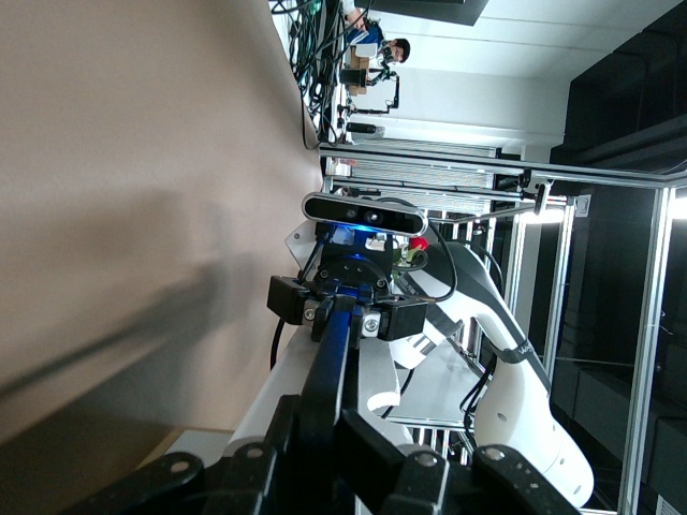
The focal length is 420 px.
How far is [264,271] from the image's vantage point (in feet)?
2.474

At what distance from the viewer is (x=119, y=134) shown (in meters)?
0.276

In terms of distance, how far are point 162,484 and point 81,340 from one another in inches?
7.64

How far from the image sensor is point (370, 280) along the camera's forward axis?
1.122ft

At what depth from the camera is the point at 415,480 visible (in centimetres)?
10.4

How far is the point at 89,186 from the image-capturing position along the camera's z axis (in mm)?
250

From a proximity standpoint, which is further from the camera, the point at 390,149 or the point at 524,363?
the point at 390,149

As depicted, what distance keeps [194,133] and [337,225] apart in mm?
169

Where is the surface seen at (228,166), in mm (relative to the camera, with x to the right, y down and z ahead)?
(-143, -115, 501)

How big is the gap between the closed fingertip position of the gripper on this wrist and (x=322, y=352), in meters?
0.027

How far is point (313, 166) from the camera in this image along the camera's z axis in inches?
52.51

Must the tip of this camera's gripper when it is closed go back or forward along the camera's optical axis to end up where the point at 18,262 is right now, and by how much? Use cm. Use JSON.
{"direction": "forward", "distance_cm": 3.8}

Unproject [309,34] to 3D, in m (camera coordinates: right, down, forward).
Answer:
(-0.077, -0.472, 0.858)

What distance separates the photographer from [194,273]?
0.426 m

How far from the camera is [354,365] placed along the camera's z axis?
0.771ft

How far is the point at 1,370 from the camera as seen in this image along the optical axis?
199 millimetres

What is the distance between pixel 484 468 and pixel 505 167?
4.523 feet

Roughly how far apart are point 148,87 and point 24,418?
0.757 feet

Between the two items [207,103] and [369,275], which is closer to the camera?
[369,275]

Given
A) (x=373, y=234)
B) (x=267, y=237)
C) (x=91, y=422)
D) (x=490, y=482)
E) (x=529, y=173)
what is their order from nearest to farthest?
1. (x=490, y=482)
2. (x=91, y=422)
3. (x=373, y=234)
4. (x=267, y=237)
5. (x=529, y=173)

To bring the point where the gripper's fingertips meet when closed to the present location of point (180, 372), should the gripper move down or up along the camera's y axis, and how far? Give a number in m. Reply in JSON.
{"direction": "down", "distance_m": 0.048}

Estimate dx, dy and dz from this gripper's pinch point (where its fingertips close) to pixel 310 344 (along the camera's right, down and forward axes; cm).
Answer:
(-1.1, -1.3, 8.6)

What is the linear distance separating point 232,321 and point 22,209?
39.2 centimetres

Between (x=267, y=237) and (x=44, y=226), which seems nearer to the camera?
(x=44, y=226)

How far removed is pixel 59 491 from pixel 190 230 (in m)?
0.233

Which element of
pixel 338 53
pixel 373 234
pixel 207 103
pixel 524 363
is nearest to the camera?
pixel 373 234

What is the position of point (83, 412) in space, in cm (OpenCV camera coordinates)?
(-16.8, 9.6, 26.3)
